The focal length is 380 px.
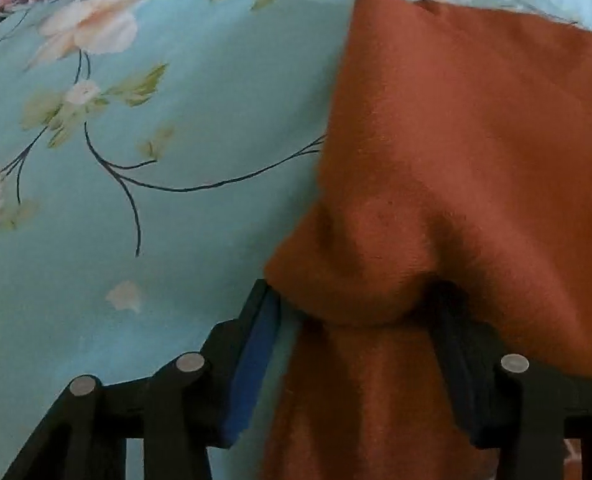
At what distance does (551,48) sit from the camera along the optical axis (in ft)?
0.600

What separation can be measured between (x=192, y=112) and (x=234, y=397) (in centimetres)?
13.3

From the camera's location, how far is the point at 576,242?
0.125m

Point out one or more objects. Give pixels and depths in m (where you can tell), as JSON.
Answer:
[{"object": "light-blue floral bedsheet", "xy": [83, 271], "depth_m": 0.128}, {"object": "rust-orange knit garment", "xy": [536, 170]}]

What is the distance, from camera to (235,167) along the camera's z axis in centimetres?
15.2

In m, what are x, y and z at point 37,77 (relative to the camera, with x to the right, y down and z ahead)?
(-0.160, -0.088, 0.178)

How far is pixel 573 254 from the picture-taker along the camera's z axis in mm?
122

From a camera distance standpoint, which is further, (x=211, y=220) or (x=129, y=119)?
(x=129, y=119)

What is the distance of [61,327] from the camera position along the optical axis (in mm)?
117

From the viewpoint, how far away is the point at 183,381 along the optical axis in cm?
7.6

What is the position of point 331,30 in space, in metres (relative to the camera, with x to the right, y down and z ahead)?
(0.017, -0.116, 0.190)

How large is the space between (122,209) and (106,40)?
12.8 centimetres

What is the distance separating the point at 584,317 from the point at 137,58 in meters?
0.244

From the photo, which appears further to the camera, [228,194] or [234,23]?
[234,23]

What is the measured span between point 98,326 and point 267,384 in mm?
61

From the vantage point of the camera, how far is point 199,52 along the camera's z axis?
0.185 meters

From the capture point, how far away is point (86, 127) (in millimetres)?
160

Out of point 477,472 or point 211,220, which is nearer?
point 477,472
